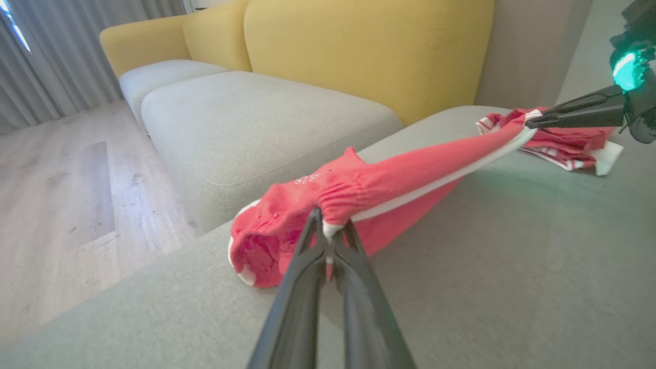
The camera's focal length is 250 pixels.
**Which one is less deep in the scene, pixel (482, 279) or pixel (537, 73)?
(A) pixel (537, 73)
(B) pixel (482, 279)**
(B)

**Which one is less deep in the scene, pixel (575, 167) or pixel (430, 335)?
(A) pixel (575, 167)
(B) pixel (430, 335)**
(B)

**Which one is less deep in the scene, pixel (61, 142) or pixel (517, 234)?
(A) pixel (517, 234)
(B) pixel (61, 142)**
(A)

**What depth would a depth sensor at the camera report for pixel (589, 353)?
(A) 10.5 in
(B) 17.5 in
(C) 6.4 in**
(C)

